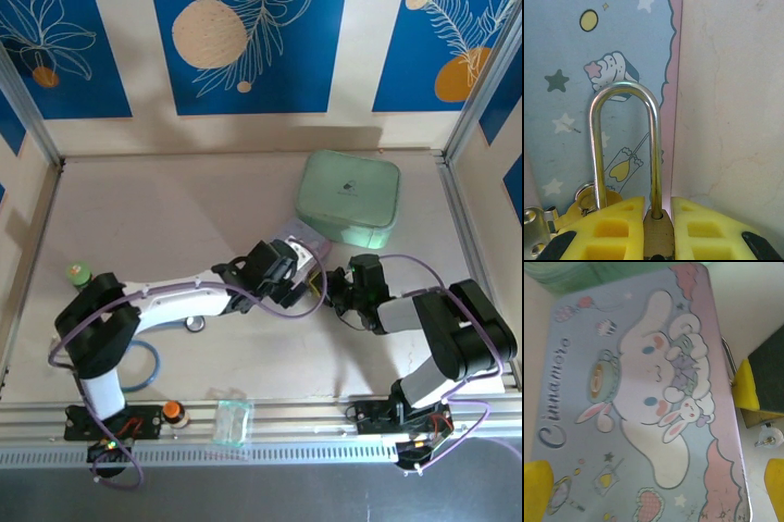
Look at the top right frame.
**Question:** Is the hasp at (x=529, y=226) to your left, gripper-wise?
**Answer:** Yep.

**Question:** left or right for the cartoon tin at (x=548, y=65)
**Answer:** The answer is left.

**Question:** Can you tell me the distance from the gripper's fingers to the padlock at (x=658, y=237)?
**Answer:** 0.023 m away.

